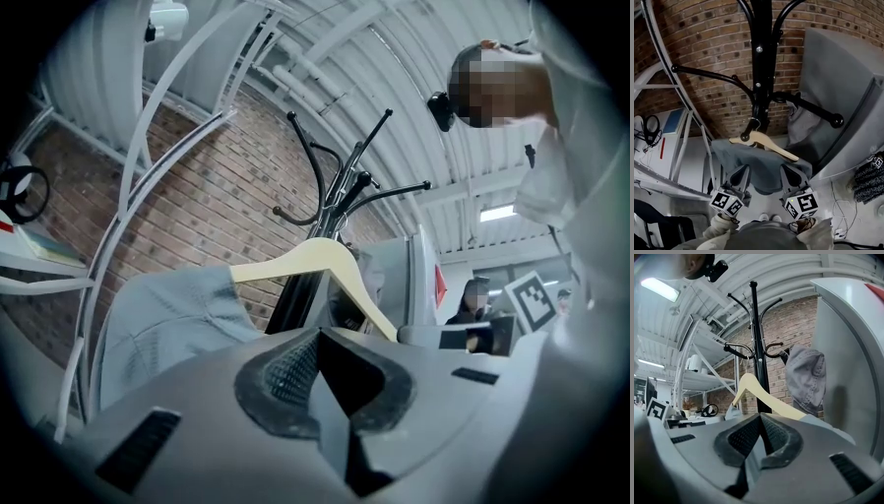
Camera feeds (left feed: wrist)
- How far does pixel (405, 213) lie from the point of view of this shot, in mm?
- 1631 mm.
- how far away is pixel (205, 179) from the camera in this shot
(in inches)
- 22.0 in.
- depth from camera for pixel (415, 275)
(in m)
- 0.383 m.
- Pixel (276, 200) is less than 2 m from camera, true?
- Yes.
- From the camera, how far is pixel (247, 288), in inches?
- 24.7 in.
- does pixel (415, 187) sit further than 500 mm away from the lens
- No.
